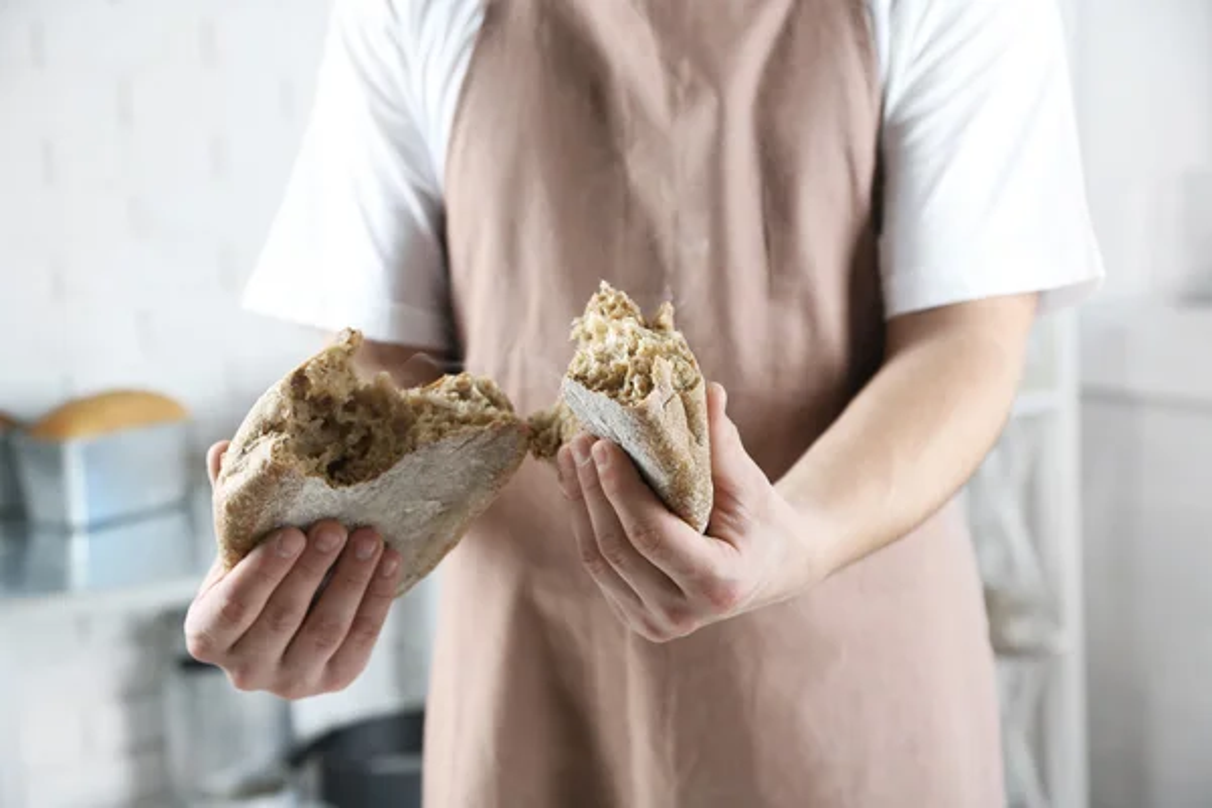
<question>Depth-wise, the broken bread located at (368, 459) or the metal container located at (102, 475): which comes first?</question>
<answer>The nearer one is the broken bread.</answer>
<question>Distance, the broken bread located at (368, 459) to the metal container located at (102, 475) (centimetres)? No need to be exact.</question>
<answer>Around 78 cm.</answer>
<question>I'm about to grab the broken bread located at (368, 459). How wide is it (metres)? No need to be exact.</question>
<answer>Around 0.14 m across.</answer>
